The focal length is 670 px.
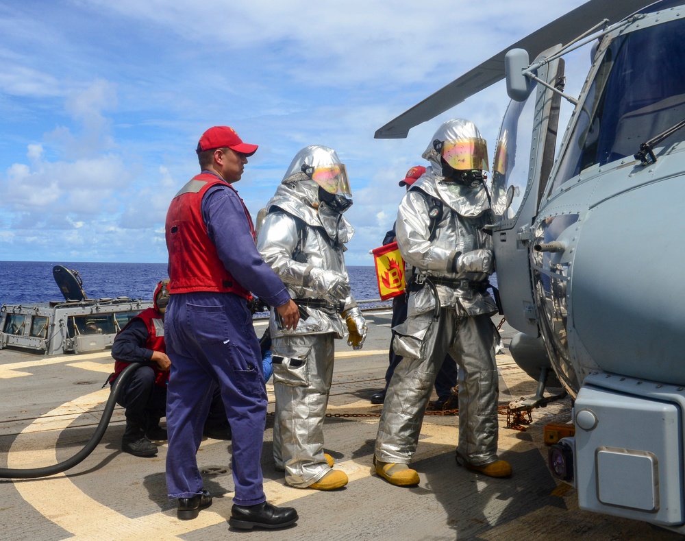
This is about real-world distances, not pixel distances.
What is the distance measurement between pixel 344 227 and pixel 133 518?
2.10 meters

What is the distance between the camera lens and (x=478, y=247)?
411cm

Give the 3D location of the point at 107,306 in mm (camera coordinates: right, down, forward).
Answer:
(-3432, 519, 9766)

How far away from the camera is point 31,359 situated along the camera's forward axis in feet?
29.1

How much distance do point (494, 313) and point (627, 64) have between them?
165cm

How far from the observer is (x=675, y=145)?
2.37 m

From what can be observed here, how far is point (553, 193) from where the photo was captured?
292 cm

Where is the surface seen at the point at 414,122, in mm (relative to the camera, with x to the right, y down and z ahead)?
(962, -1970, 8914)

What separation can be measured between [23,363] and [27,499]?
5.48 m

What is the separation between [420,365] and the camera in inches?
155

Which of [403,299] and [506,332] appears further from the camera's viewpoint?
[506,332]

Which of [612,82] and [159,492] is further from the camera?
[159,492]

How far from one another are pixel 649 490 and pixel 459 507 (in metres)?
1.80

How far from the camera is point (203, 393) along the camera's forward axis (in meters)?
3.41

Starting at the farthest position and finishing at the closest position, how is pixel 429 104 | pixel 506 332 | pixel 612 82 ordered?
pixel 506 332
pixel 429 104
pixel 612 82

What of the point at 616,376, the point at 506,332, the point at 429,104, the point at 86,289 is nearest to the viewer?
the point at 616,376

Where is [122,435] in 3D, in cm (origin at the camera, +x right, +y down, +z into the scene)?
(-165, 124, 503)

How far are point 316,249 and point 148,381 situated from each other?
4.80 feet

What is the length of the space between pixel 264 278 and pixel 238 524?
1.18m

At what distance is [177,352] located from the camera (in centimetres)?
334

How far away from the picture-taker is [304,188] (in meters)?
4.17

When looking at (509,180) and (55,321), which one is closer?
(509,180)

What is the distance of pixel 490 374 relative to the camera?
13.2 feet
